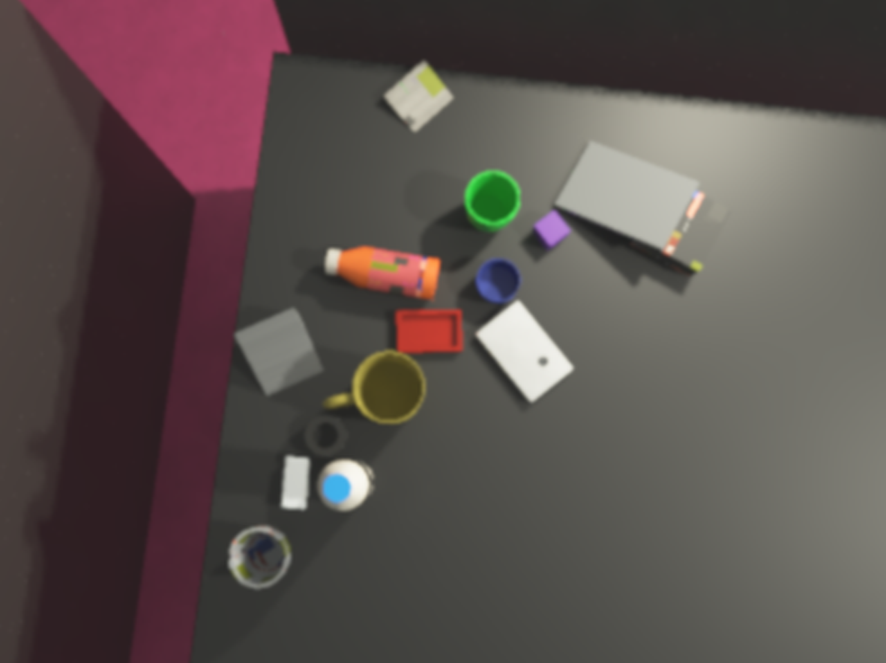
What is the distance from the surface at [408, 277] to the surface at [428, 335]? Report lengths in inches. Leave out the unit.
3.3

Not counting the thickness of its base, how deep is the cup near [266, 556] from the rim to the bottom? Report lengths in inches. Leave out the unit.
2.7

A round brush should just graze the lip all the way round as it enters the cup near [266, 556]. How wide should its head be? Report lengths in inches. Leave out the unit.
2.5

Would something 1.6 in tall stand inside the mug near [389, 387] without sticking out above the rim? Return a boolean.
True

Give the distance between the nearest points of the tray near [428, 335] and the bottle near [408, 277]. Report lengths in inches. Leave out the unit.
0.5

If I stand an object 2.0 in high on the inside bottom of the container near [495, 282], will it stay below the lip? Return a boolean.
False

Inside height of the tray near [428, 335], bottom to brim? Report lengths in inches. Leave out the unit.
0.3

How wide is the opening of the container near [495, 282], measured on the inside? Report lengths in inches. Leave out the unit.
2.0

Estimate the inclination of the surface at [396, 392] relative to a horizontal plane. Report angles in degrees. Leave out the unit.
0

